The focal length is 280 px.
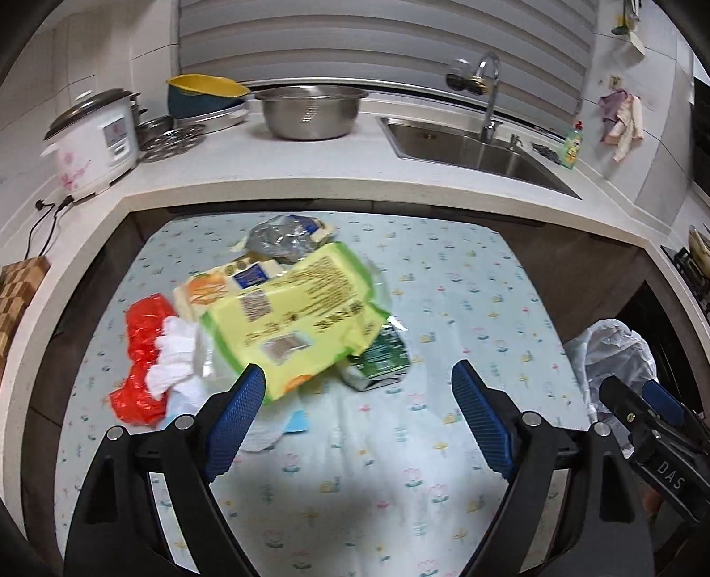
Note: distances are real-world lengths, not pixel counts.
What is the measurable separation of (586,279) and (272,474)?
996 mm

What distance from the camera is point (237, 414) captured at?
8.5cm

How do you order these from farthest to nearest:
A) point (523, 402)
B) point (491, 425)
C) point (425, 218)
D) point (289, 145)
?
point (289, 145) → point (425, 218) → point (523, 402) → point (491, 425)

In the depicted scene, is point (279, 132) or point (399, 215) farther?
point (279, 132)

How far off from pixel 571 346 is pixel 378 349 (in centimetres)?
33.1

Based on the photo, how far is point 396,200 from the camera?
0.460 meters

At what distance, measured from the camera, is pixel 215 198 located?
1.393 ft

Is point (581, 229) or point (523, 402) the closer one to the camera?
point (523, 402)

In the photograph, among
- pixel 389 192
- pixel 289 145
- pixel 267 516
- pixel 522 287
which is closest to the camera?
pixel 267 516

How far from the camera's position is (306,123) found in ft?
1.694

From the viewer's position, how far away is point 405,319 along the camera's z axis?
0.324 metres

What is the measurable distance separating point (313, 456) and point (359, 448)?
4.2 centimetres

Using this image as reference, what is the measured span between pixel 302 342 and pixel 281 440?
4.17 inches

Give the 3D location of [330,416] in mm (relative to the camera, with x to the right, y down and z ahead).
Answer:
(-23, 121, 240)

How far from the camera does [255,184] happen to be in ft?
1.374

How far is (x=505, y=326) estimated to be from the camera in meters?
0.323

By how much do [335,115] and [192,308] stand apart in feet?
1.619

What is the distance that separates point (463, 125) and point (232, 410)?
3.589 ft

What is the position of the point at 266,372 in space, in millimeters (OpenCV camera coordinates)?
(-61, 57, 176)

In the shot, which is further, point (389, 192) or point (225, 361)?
point (389, 192)

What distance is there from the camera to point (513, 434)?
2.57 inches

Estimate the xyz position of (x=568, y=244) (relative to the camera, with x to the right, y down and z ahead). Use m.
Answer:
(0.563, -0.116, 0.563)

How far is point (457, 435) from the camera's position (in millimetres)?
229
